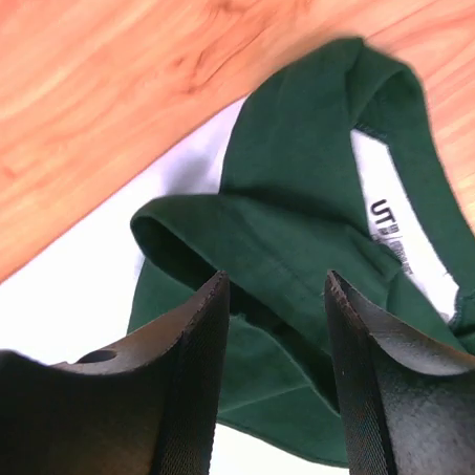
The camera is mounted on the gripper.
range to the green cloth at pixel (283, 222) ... 20.7 centimetres
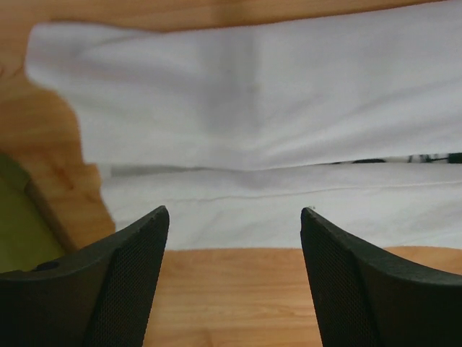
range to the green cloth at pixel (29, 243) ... 23.8 centimetres
